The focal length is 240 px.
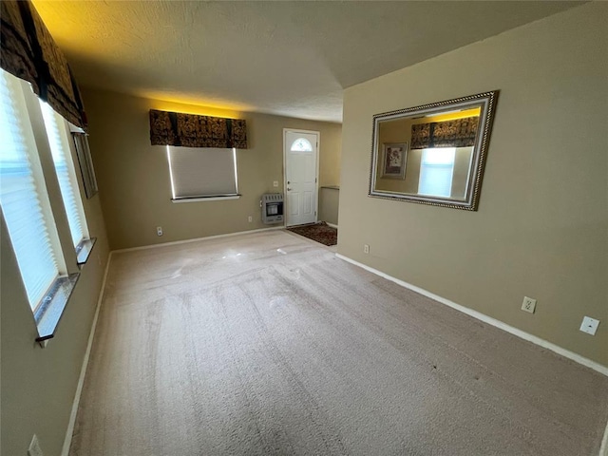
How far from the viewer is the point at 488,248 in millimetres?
2047

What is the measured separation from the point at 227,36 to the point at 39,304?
6.86 feet

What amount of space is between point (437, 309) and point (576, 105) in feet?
5.91

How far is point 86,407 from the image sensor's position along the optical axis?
4.43ft

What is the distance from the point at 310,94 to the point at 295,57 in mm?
1160

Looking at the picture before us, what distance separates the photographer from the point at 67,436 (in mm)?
1173

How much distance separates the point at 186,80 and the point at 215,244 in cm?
244

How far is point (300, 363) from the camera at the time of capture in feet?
5.47

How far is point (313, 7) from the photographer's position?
1.47 m

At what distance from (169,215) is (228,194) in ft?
3.49

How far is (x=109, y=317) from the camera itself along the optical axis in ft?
6.98

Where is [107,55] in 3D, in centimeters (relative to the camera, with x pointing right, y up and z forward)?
(-177, 155, 217)

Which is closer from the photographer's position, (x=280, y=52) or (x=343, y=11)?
(x=343, y=11)

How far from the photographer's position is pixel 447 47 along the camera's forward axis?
199cm

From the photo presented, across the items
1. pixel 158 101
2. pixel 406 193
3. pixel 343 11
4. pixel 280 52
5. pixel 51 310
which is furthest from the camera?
pixel 158 101

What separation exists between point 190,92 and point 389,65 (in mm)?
2568

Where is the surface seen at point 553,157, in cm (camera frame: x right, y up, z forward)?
(172, 49, 166)

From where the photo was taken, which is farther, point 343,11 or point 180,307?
point 180,307

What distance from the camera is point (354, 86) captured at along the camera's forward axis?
294 cm

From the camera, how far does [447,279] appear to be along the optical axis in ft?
7.74

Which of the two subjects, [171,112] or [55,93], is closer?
[55,93]

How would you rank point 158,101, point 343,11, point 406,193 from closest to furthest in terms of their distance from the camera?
point 343,11 → point 406,193 → point 158,101

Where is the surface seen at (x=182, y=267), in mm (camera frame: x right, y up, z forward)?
(-1619, -527, 3225)
